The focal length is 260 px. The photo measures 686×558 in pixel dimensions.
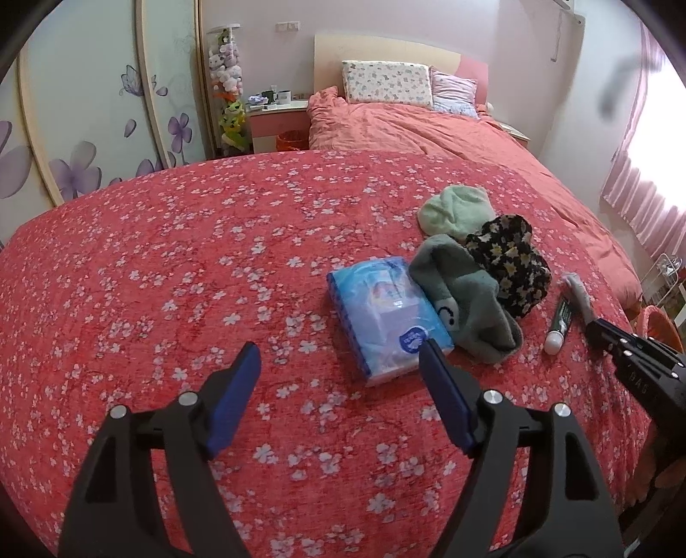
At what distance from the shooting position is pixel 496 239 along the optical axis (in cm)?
14.6

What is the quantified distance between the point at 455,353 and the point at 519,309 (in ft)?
0.185

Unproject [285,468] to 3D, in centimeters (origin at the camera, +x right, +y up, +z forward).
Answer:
(-2.8, -9.2, 10.4)

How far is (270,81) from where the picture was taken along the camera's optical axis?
1531 mm

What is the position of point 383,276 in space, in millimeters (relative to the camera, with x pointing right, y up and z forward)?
(26, 3, 159)

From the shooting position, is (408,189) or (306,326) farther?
(408,189)

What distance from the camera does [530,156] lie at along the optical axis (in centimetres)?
122.0

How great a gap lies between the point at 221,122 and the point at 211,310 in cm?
205.5

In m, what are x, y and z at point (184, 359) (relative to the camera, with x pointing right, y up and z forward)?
(-0.097, -0.048, 0.136)

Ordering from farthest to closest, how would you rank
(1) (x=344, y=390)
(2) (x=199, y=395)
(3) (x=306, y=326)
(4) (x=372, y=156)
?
1. (4) (x=372, y=156)
2. (3) (x=306, y=326)
3. (1) (x=344, y=390)
4. (2) (x=199, y=395)

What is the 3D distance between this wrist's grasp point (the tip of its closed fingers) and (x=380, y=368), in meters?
0.022

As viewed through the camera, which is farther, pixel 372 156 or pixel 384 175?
pixel 372 156

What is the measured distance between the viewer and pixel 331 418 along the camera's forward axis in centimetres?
12.3

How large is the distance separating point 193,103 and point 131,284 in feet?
6.317

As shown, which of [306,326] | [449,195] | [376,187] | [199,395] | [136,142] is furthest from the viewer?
[136,142]

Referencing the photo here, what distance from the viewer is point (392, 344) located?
0.431 ft

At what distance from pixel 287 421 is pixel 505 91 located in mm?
2887

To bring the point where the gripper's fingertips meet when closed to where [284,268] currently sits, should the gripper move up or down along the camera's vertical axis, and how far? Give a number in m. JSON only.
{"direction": "up", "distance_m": 0.044}

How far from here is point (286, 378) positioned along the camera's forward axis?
0.136 meters

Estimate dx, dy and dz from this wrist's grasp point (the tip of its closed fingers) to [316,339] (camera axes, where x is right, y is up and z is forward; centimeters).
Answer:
(-1.5, 0.0, 2.3)

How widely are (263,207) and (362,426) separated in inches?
8.01

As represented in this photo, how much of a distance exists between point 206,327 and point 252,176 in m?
0.196

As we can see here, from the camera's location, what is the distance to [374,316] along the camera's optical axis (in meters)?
0.140

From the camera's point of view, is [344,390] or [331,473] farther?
[344,390]

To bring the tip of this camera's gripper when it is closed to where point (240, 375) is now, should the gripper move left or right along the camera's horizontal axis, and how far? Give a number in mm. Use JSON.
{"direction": "left", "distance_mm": 38}

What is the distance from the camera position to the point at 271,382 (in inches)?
5.27

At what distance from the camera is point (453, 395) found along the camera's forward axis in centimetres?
7.7
